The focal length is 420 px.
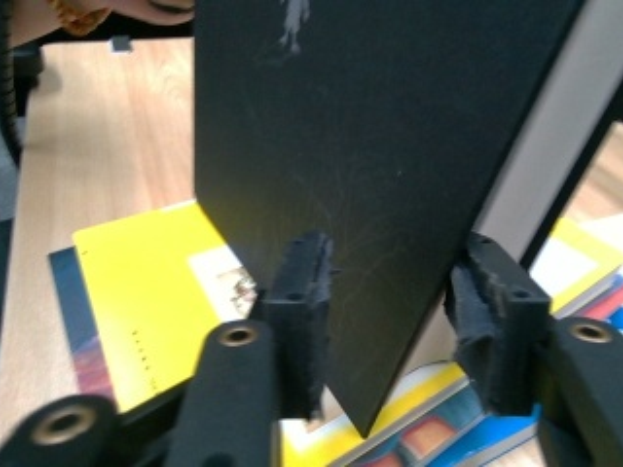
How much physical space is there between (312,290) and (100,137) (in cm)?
36.5

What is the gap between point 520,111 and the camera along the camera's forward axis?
0.075 m

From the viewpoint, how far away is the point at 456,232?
0.080 meters

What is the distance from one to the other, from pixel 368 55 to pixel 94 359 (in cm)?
14.8

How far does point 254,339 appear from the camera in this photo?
0.219ft

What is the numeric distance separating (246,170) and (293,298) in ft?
0.339

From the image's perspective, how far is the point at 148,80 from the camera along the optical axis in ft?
1.523

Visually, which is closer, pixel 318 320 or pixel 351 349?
pixel 318 320

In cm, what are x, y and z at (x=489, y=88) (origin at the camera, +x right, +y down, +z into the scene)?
(3.5, -2.8, 7.9)

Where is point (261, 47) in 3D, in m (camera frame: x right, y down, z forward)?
(-0.016, -0.060, 0.138)

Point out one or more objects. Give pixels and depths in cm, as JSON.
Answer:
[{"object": "yellow book", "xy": [143, 292], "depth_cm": 17.6}]

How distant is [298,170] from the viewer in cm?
13.6

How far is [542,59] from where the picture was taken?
70 mm

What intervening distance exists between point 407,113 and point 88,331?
15.3 centimetres

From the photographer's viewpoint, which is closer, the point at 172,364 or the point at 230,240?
the point at 172,364

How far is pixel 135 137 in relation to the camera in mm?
381

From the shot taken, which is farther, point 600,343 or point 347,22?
point 347,22

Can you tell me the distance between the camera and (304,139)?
0.427 ft
